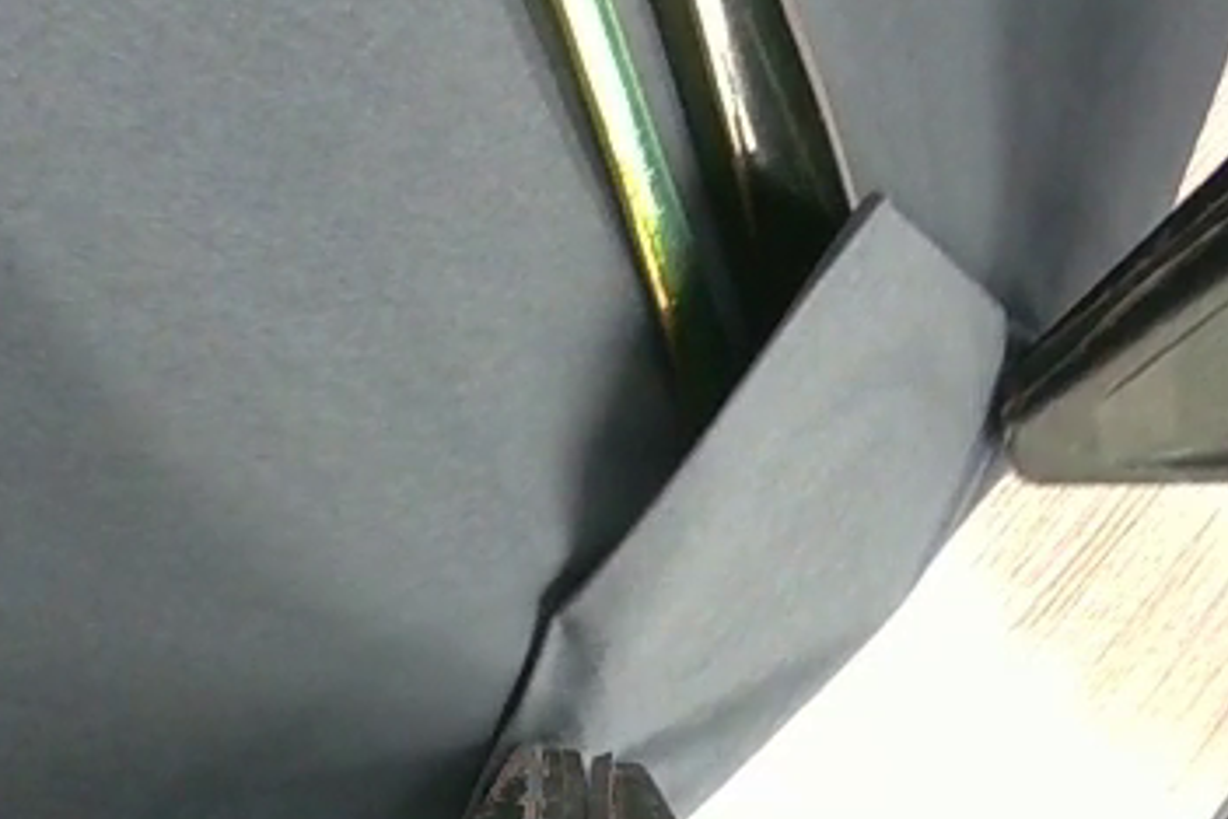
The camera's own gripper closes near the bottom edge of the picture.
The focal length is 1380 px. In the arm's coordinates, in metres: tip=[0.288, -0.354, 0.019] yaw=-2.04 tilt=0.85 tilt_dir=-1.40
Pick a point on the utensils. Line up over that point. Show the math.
Utensils: pixel (614, 99)
Spot straight below the gripper: (539, 759)
Offset right in the image ≈ 0.009 m
Offset up in the image ≈ 0.069 m
Image right, in the arm's axes = (cos(yaw), sin(yaw)) = (cos(-2.04), sin(-2.04)) = (-0.452, -0.892)
Image up, in the arm's axes = (-sin(yaw), cos(yaw)) = (0.892, -0.452)
Move = offset right · image right + offset up · image up = 0.009 · (-0.452, -0.892) + 0.069 · (0.892, -0.452) = (0.057, -0.039) m
New position = tip + move = (0.288, -0.354) + (0.057, -0.039) = (0.345, -0.393) m
Distance to move = √(0.057² + (-0.039)²) = 0.069 m
Lined up before moving (within 0.02 m)? 0.069 ≥ 0.02, so no
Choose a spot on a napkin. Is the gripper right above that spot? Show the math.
Napkin: pixel (15, 292)
Spot straight below the gripper: (539, 759)
Offset right in the image ≈ -0.050 m
Offset up in the image ≈ 0.058 m
Image right, in the arm's axes = (cos(yaw), sin(yaw)) = (cos(-2.04), sin(-2.04)) = (-0.452, -0.892)
Image up, in the arm's axes = (-sin(yaw), cos(yaw)) = (0.892, -0.452)
Move = offset right · image right + offset up · image up = -0.050 · (-0.452, -0.892) + 0.058 · (0.892, -0.452) = (0.074, 0.018) m
New position = tip + move = (0.288, -0.354) + (0.074, 0.018) = (0.362, -0.336) m
Distance to move = √(0.074² + 0.018²) = 0.076 m
Lined up (within 0.02 m)? 0.076 ≥ 0.02, so no
